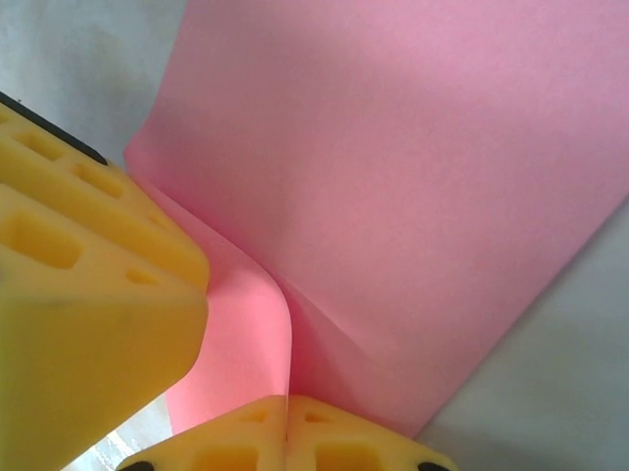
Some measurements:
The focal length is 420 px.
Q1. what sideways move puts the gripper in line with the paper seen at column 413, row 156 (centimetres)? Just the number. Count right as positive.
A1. 2.1

